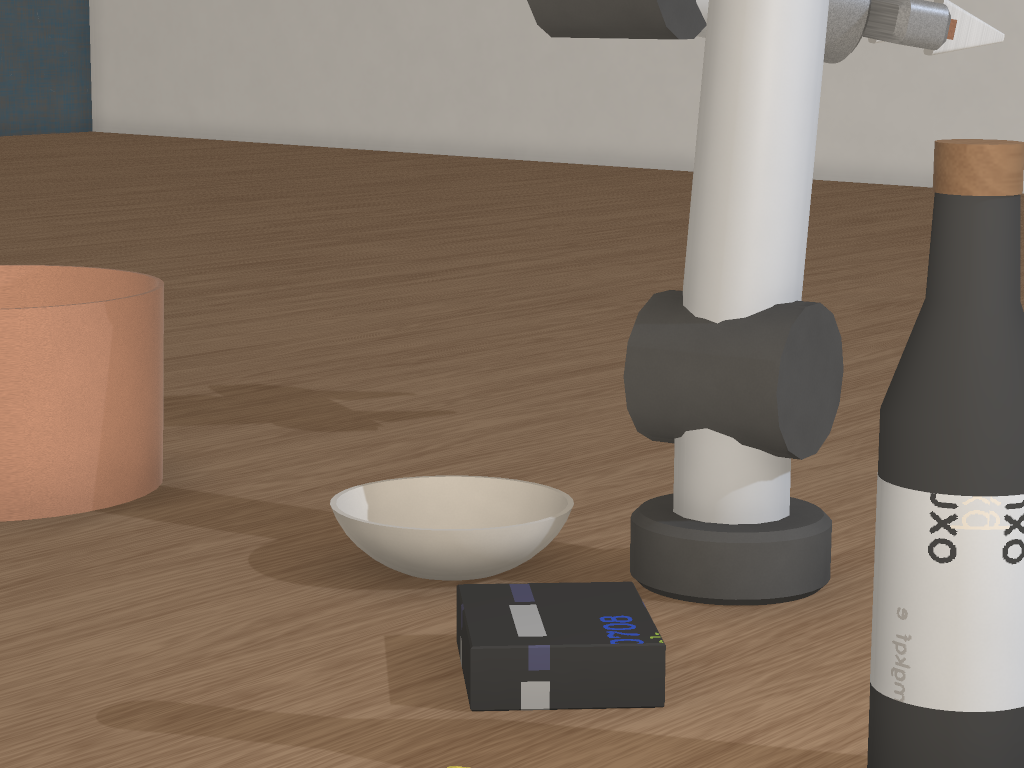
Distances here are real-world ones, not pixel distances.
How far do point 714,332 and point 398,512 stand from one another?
0.676 feet

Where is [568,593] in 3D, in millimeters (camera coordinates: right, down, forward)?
(24, 90, 938)

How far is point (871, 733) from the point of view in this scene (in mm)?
773

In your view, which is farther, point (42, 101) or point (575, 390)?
point (42, 101)

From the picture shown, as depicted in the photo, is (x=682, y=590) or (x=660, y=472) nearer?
(x=682, y=590)

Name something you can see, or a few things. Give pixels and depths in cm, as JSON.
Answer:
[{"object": "bottle", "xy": [955, 487], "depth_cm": 73.1}, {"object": "bowl", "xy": [451, 512], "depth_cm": 113.0}]

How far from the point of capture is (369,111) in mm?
4050

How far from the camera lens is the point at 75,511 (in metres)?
1.191

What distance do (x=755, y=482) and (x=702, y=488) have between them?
25mm

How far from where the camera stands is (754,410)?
39.48 inches

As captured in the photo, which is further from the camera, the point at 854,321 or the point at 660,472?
the point at 854,321

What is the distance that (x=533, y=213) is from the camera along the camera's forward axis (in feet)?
9.445

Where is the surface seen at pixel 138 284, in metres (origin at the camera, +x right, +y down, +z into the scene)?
(-0.223, -0.059, 1.304)

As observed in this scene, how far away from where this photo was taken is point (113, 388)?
1.198 meters

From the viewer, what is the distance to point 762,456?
1026mm

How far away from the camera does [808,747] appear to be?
82.6 centimetres

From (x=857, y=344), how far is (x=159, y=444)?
2.397 feet

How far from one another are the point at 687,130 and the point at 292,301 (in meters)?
1.677
